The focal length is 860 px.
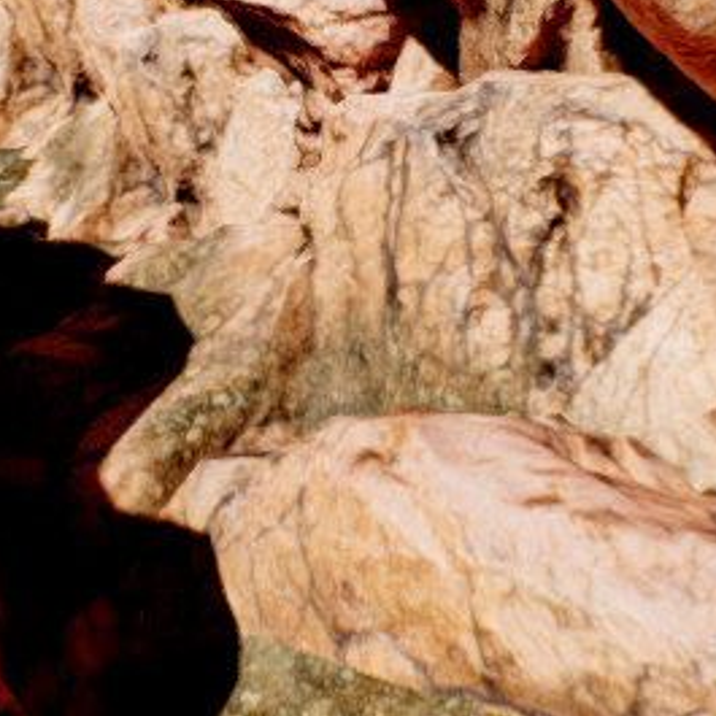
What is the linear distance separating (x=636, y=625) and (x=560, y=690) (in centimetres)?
113

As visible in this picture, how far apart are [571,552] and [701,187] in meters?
6.36

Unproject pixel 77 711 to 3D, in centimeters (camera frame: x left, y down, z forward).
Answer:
(371, 445, 1264)

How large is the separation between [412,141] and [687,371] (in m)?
5.94

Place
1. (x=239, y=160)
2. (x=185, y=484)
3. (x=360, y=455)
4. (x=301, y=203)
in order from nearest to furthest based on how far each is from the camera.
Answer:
(x=360, y=455) < (x=185, y=484) < (x=301, y=203) < (x=239, y=160)

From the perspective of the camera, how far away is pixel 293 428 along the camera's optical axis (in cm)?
1705

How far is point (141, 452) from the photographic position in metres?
15.6

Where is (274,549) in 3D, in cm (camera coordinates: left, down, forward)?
(119, 253, 1306)

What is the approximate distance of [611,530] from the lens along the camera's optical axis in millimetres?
11424

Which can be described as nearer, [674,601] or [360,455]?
[674,601]

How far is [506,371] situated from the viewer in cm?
1421

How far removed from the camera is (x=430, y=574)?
37.7 ft

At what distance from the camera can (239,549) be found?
1351 cm

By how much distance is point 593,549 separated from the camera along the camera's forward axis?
440 inches

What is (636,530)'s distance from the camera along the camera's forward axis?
450 inches

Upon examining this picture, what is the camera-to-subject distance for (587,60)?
15963mm

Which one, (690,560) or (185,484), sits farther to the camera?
(185,484)

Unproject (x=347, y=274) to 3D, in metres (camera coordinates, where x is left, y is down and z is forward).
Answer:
(0.22, -1.69, 16.71)

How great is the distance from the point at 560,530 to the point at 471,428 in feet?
7.79

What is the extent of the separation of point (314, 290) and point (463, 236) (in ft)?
12.7

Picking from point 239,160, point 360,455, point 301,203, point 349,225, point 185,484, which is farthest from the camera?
point 239,160

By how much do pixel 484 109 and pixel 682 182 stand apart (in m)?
3.68

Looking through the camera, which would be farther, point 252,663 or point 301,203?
point 301,203
